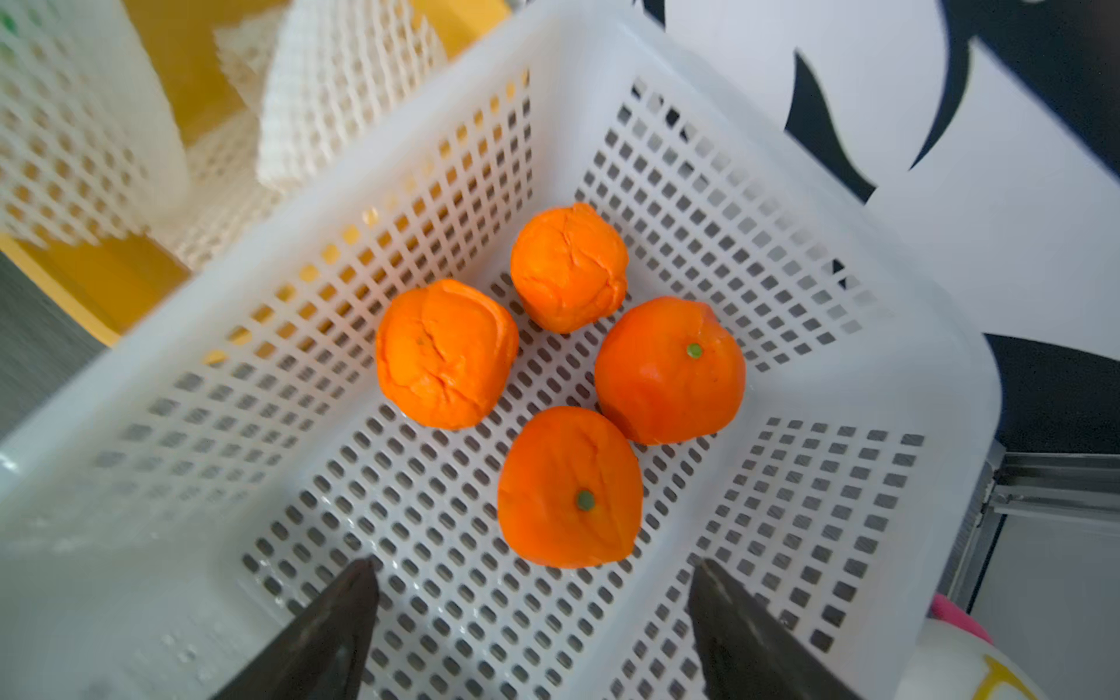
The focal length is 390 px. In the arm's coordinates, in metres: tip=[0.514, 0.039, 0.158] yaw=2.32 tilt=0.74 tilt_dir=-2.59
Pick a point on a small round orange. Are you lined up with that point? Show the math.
Small round orange: pixel (569, 482)
Going straight down, the gripper lands at: (509, 526)
Offset right in the picture ~ 0.025 m
Offset up in the picture ~ 0.018 m
Picture right, in the arm's axes = (cos(yaw), sin(yaw)) = (cos(2.32), sin(2.32)) = (-0.681, 0.732)
Picture up, in the arm's axes = (-sin(yaw), cos(yaw)) = (-0.732, -0.681)
Move = offset right * picture right + offset up * picture up = 0.025 * (-0.681, 0.732) + 0.018 * (-0.732, -0.681) = (-0.030, 0.006) m
Goal = tip + move = (0.514, 0.039) + (-0.030, 0.006) = (0.484, 0.045) m
Length of the move = sqrt((-0.030)**2 + 0.006**2) = 0.031 m
Lined up (within 0.02 m)? 0.031 >= 0.02, so no
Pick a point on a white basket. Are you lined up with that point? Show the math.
White basket: pixel (207, 485)
Going straight down, the gripper lands at: (509, 526)
Offset right in the picture ~ -0.131 m
Offset up in the picture ~ 0.016 m
Picture right, in the arm's axes = (cos(yaw), sin(yaw)) = (cos(2.32), sin(2.32)) = (-0.681, 0.732)
Picture up, in the arm's axes = (-sin(yaw), cos(yaw)) = (-0.732, -0.681)
Move = offset right * picture right + offset up * picture up = -0.131 * (-0.681, 0.732) + 0.016 * (-0.732, -0.681) = (0.077, -0.107) m
Goal = tip + move = (0.514, 0.039) + (0.077, -0.107) = (0.591, -0.068) m
Length of the move = sqrt(0.077**2 + (-0.107)**2) = 0.132 m
Lined up (within 0.02 m)? 0.132 >= 0.02, so no
